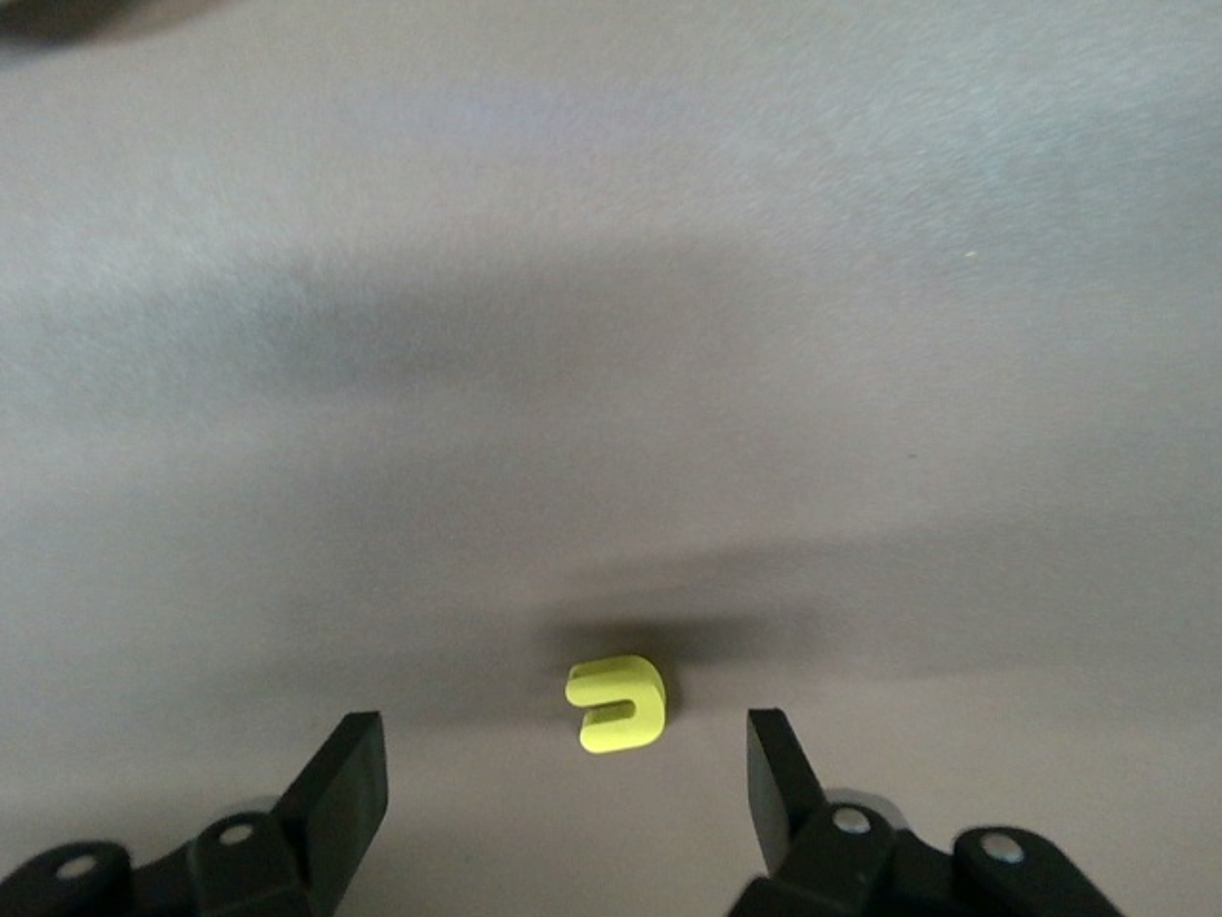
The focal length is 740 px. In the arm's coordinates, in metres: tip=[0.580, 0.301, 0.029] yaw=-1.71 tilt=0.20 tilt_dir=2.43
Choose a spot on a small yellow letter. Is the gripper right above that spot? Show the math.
Small yellow letter: pixel (617, 703)
Going straight down, the gripper lands at: (585, 657)
Gap right in the image ~ 0.008 m
Gap up in the image ~ -0.015 m
Image right, in the arm's axes = (cos(yaw), sin(yaw)) = (cos(-1.71), sin(-1.71)) = (-0.139, -0.990)
Image up, in the arm's axes = (-sin(yaw), cos(yaw)) = (0.990, -0.139)
Move = gap right * image right + gap up * image up = 0.008 * (-0.139, -0.990) + (-0.015) * (0.990, -0.139) = (-0.016, -0.006) m
Target = tip + move = (0.580, 0.301) + (-0.016, -0.006) = (0.564, 0.295) m
Length of the move = sqrt((-0.016)**2 + (-0.006)**2) = 0.017 m
Lined up (within 0.02 m)? 0.017 < 0.02, so yes
